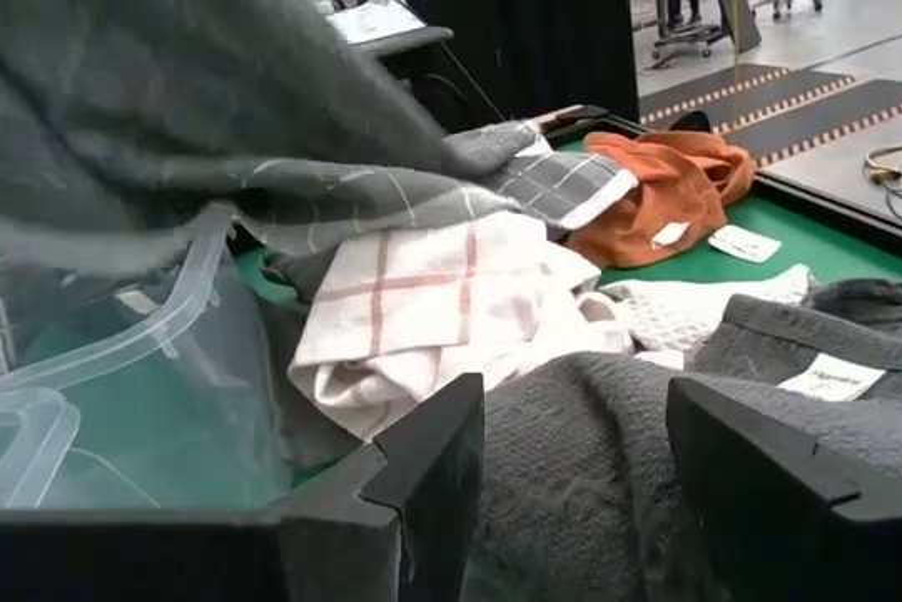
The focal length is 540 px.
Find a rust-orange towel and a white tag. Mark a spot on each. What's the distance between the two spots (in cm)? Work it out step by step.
Rust-orange towel: pixel (694, 173), depth ~ 46.6 cm
White tag: pixel (734, 241), depth ~ 44.9 cm
Gap in the image plane ~ 6.7 cm
Depth gap = 46.6 - 44.9 = 1.7 cm
Straight-line distance = sqrt(gap in the image plane**2 + depth gap**2) = sqrt(6.7**2 + 1.7**2) = 6.9 cm
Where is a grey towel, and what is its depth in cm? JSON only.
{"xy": [318, 168], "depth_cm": 31.4}
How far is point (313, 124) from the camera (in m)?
0.323
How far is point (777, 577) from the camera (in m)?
0.068
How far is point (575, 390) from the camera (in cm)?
16.1
